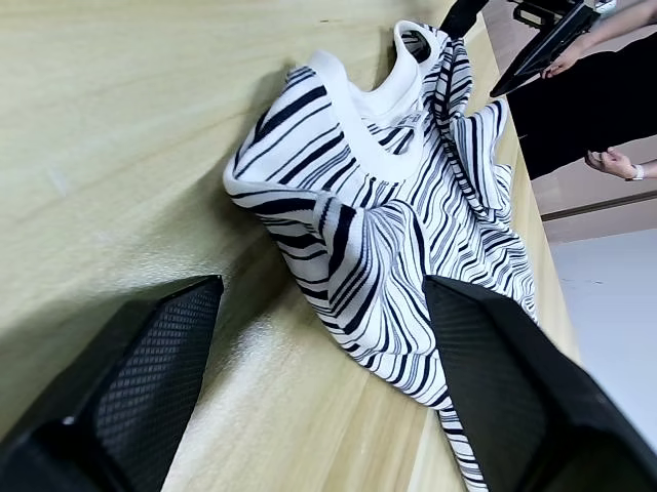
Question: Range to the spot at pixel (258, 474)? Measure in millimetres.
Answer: 93 millimetres.

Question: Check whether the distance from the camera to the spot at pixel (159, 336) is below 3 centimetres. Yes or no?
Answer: No.

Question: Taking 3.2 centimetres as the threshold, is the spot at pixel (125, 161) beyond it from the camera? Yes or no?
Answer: Yes.

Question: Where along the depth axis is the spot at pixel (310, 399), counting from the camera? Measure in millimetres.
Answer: 113 millimetres.

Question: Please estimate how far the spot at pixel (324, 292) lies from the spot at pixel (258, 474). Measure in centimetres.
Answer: 5.8 centimetres.

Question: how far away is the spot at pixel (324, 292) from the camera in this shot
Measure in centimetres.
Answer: 10.8 centimetres.

